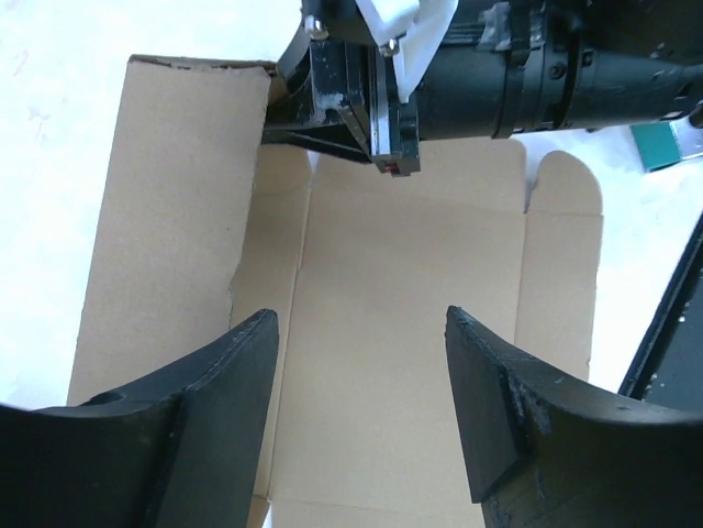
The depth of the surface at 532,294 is 35.8 cm.
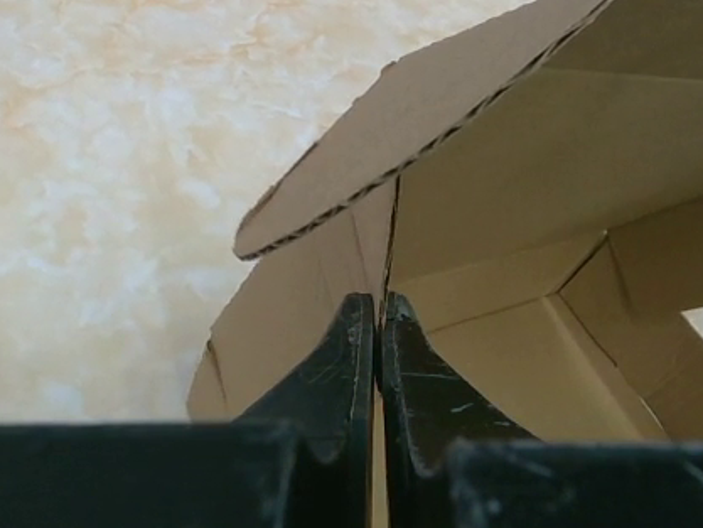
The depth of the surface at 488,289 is 37.2 cm.
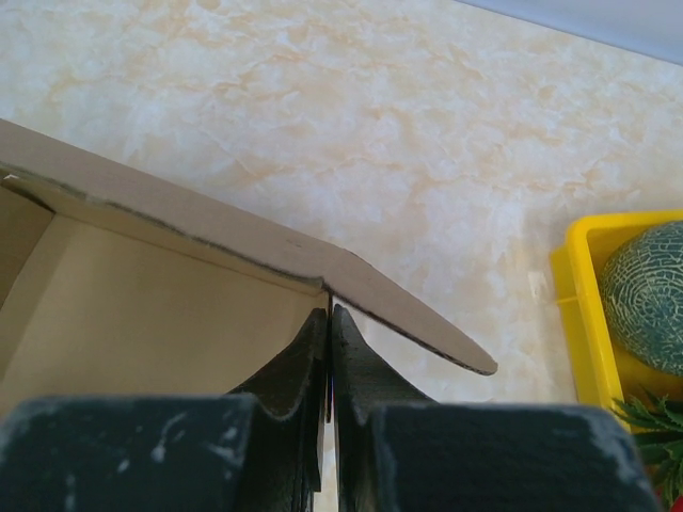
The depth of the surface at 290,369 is 9.0 cm.
